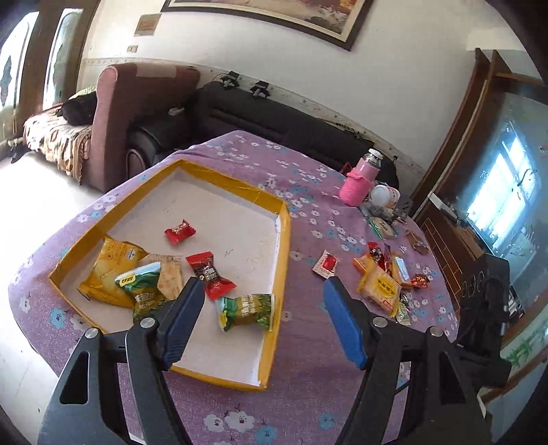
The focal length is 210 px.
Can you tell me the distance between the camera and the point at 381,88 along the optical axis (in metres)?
1.328

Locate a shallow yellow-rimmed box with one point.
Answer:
[283,246]

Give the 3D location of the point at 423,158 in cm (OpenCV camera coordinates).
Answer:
(156.7, -64.4, 155.7)

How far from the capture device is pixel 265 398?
159 mm

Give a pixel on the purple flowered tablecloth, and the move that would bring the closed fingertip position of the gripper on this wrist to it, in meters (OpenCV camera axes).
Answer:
[308, 191], offset (0.116, -0.120, 0.405)

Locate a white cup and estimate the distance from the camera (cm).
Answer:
[383, 197], 68.7 cm

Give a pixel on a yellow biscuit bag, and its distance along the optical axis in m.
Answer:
(109,273), 0.167 m

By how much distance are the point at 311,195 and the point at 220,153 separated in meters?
0.259

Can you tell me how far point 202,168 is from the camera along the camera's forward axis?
374mm

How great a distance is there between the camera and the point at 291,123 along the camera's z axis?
1.478 meters

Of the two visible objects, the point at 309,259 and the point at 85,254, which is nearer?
the point at 85,254

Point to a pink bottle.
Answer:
(359, 181)

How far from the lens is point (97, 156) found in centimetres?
103.5

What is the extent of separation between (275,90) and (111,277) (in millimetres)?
1844

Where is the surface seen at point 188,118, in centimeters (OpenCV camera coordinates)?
(-59.7, -84.1, 146.1)

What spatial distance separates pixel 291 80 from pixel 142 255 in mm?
1821

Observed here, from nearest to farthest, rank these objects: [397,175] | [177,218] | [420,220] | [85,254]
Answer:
1. [85,254]
2. [177,218]
3. [420,220]
4. [397,175]

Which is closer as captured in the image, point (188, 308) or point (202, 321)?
point (188, 308)

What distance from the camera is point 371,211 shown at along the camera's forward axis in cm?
61.9

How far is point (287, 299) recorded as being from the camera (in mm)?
276

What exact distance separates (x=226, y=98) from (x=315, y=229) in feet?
4.761

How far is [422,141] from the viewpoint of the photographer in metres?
1.474
